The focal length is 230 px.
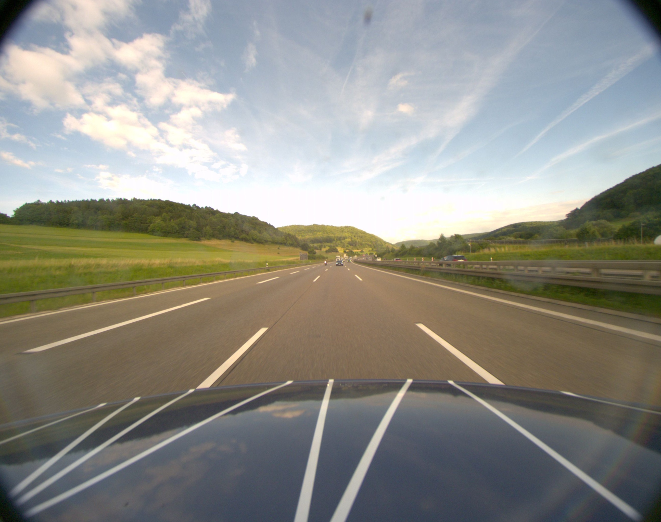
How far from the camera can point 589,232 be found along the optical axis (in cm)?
5734

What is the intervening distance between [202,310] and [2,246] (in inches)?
5135

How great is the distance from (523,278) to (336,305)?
7173 mm

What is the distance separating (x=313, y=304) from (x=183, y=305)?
207 inches

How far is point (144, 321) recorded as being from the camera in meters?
6.88

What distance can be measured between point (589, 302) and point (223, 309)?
11272 millimetres

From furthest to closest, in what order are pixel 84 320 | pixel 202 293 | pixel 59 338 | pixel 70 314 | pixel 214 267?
pixel 214 267 > pixel 202 293 > pixel 70 314 > pixel 84 320 > pixel 59 338

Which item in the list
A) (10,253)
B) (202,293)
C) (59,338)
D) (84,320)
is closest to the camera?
(59,338)

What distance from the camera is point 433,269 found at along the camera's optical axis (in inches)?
672

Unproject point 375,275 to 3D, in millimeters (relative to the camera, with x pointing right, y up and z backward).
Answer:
(4028, -1113, -21551)

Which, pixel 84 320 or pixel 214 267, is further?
pixel 214 267

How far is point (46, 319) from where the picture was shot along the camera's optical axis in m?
7.49

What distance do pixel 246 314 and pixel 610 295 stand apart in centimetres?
1038

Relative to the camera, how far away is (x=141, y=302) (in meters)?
10.1

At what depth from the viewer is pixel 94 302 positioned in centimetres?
1009

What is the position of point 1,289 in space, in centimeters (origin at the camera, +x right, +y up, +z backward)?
(-1640, -126, -1151)

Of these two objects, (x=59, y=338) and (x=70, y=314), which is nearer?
(x=59, y=338)

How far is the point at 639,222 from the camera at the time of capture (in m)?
52.3

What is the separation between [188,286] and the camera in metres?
16.6

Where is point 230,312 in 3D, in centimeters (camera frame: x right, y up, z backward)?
(-335, -163, -771)

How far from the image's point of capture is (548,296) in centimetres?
769

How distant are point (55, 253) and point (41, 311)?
311 feet
